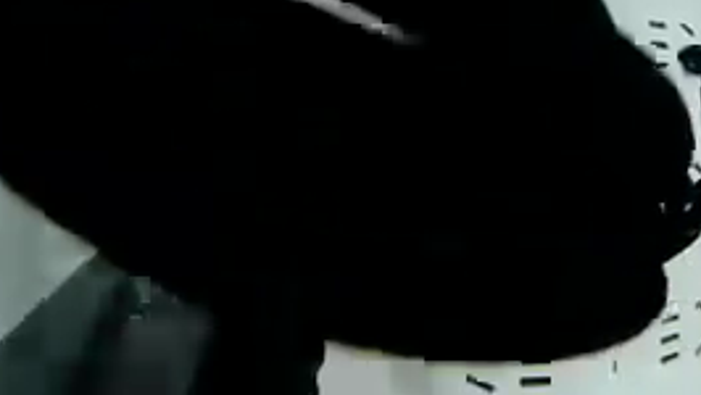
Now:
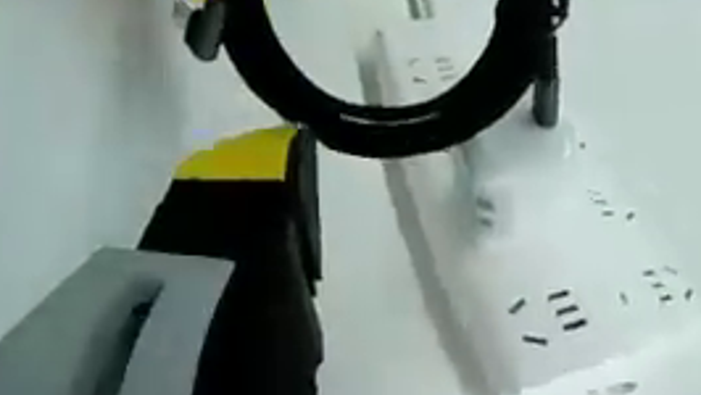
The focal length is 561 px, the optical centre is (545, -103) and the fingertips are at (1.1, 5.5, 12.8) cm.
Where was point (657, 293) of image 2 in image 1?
[663, 351]
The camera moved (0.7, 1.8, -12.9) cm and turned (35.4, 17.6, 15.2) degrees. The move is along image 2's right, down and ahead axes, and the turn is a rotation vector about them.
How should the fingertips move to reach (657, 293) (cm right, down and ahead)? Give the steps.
Match in image 1: (663, 351)
Lens distortion: too large to triangulate
Estimated depth ~ 16.2 cm
Right of the camera ~ 4.0 cm
Down from the camera ~ 14.3 cm
Offset = (right, down, depth) - fingertips = (4.0, 14.3, 16.2) - (1.1, 5.5, 12.8) = (2.9, 8.8, 3.4) cm
Between the fingers? no
